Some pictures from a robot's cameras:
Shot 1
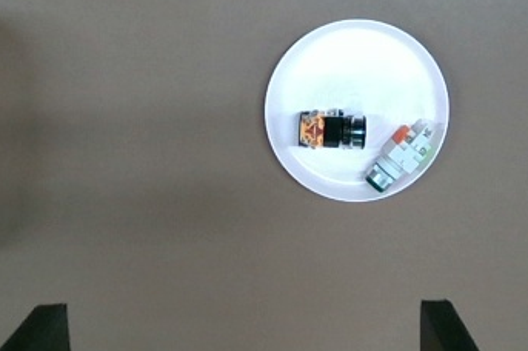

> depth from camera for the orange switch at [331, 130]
590 millimeters
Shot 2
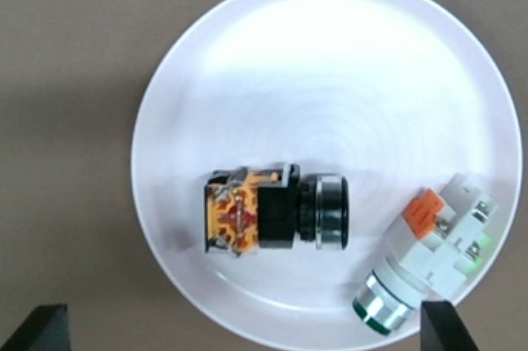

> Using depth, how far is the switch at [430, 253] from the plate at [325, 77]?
95 millimeters
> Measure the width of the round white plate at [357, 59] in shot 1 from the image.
186 millimeters
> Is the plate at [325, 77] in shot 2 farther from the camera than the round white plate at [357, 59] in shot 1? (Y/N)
N
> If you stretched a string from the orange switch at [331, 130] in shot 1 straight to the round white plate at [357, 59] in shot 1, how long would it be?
79 millimeters
